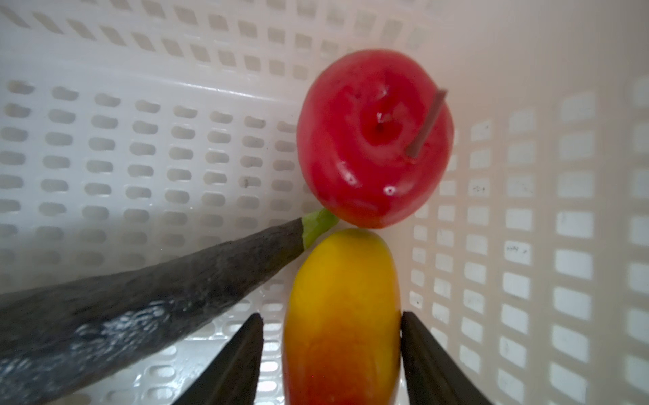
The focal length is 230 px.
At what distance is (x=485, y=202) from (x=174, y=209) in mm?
135

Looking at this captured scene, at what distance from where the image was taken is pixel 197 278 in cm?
8.3

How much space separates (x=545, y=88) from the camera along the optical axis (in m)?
0.071

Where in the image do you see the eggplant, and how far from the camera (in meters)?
[140, 308], 0.076 meters

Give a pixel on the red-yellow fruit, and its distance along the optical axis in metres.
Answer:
(342, 280), 0.079 metres

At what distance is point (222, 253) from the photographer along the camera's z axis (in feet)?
0.291

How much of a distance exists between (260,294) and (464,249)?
0.097m

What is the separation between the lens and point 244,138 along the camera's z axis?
11.4 centimetres

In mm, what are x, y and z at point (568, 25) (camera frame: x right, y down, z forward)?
(65, -45, 63)

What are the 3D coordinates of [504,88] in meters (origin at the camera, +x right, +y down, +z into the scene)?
(0.061, -0.036, 0.081)

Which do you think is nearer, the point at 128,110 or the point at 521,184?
the point at 521,184

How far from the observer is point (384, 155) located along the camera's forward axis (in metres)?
0.074

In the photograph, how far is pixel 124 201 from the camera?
0.340 ft

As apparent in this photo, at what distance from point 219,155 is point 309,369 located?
3.71 inches

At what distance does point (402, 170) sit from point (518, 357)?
69mm

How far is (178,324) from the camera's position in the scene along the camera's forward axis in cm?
7.9

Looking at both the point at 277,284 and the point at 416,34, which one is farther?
the point at 277,284

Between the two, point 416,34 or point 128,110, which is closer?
point 416,34

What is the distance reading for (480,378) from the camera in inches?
3.35
